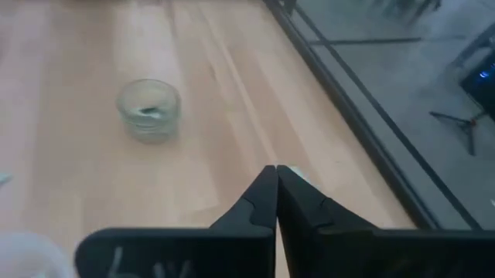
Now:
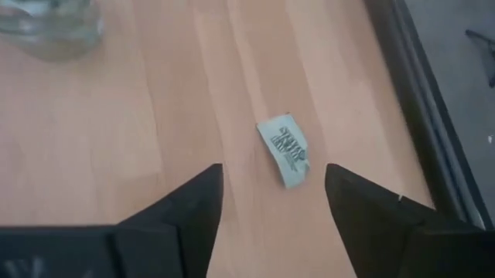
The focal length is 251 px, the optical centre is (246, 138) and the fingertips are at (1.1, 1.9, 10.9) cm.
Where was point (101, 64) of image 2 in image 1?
[176, 145]
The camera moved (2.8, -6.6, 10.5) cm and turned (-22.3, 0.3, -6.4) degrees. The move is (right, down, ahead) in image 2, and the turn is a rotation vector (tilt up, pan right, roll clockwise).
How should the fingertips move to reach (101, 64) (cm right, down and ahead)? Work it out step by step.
Same point in image 1: (176, 145)
Lens distortion: small
Corrected for the turn = (176, 145) rotated by (22.3, -0.3, 6.4) degrees = (175, 34)
Shift in x = 175 - 101 = 74 px
Pixels from centre = 175 - 246 = -71 px
Depth = (focal length · move right - pixels from centre · move ahead) / shift = (251 · 2.8 - (-71) · 10.5) / 74 = (702.8 - (-745.5)) / 74 = 1448.3 / 74 = 19.6 cm
Right of the camera = (x - centre x) · depth / focal length = (101 - 246) · 19.6 / 251 = -11.3 cm
Down from the camera = (y - centre y) · depth / focal length = (64 - 138) · 19.6 / 251 = -5.8 cm
Offset = (right, down, depth) - fingertips = (-11.3, -5.8, 19.6) - (1.1, 1.9, 10.9) = (-12.4, -7.7, 8.7) cm
Would closing now pinch that exact spot? no
